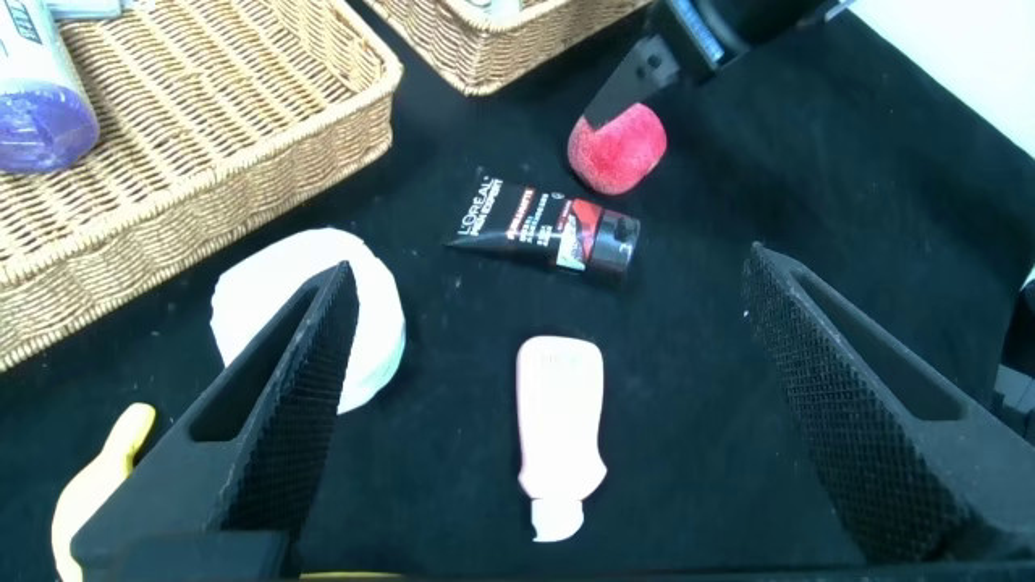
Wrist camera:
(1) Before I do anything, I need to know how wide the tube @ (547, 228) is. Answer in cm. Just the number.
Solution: 5.3
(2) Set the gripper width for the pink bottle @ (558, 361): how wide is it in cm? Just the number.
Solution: 4.6
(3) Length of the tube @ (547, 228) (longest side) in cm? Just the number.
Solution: 12.0
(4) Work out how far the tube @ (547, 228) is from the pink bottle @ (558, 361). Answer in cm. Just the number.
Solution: 9.2
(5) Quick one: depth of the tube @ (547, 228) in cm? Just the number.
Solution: 35.3
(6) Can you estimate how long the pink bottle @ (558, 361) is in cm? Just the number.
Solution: 11.2
